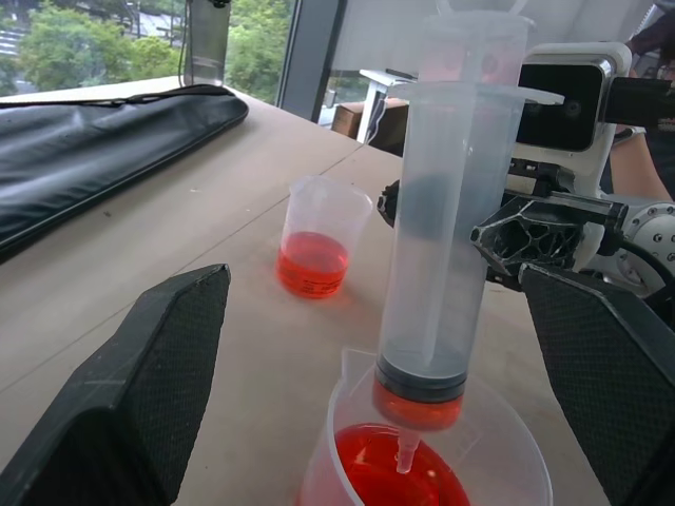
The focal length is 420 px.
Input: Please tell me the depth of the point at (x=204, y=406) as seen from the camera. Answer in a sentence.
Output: The image puts the point at (x=204, y=406) at a depth of 81 mm.
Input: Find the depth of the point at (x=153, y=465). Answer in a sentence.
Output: The depth at the point at (x=153, y=465) is 63 mm.
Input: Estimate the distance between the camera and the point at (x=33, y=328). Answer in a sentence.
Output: The camera sees the point at (x=33, y=328) at a depth of 270 mm.
